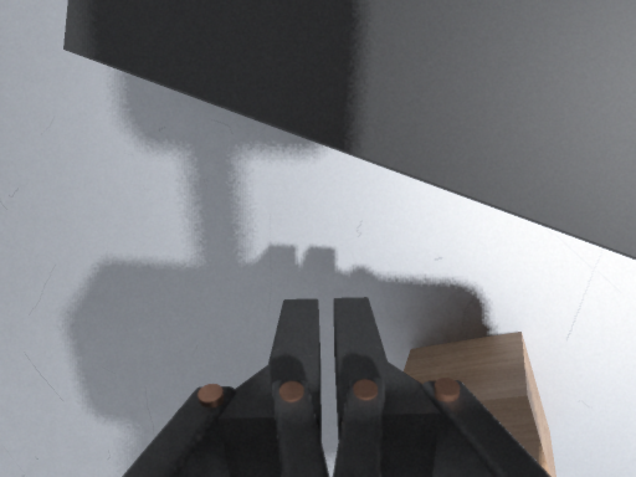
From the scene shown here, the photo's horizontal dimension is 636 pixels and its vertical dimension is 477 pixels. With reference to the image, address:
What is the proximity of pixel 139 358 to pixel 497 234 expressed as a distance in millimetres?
156

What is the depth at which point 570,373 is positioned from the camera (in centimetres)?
16.0

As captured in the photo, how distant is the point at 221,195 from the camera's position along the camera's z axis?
18.4cm

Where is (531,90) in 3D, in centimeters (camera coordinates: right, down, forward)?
(4.4, -3.1, 10.4)

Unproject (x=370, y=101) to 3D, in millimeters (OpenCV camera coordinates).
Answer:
(12, -31, 116)

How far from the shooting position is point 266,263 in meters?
0.19

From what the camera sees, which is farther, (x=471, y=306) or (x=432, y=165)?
(x=471, y=306)

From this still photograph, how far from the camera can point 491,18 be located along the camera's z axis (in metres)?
0.10

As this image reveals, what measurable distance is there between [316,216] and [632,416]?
118 mm

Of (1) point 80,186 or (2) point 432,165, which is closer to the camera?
(2) point 432,165

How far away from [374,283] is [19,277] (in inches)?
6.47

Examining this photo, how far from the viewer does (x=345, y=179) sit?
167 millimetres

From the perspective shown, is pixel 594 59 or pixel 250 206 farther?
pixel 250 206

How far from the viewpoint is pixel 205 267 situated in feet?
0.64

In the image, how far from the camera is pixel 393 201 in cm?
16.4

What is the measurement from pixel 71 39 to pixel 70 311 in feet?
0.43

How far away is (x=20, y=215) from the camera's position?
219 millimetres
